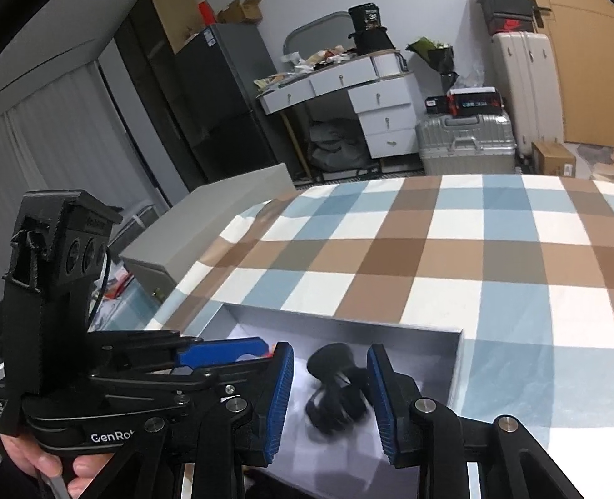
### If I'm looking through this camera, how far away is pixel (366, 461)?
(A) 0.365 m (B) 0.206 m (C) 0.116 m
C

### How far do you reckon pixel (366, 461) is from pixel (251, 72)?
(A) 2.168 m (B) 3.319 m
A

### I want to know how far pixel (263, 210) is from the camera.
(A) 0.513 m (B) 0.767 m (C) 0.343 m
A

### Is pixel (251, 72) or is pixel (232, 336) the farther one from the camera?
(A) pixel (232, 336) (B) pixel (251, 72)
B

### I'd like the distance from the camera to pixel (217, 154).
(A) 1.226 m (B) 2.203 m (C) 0.682 m
B

### Checking: how far is pixel (422, 280) from my camera right now?
(A) 0.239 m (B) 0.548 m (C) 0.831 m (D) 0.362 m
A

### In this picture, how far from the camera is pixel (372, 131)?
(A) 1.509 m (B) 0.901 m
A

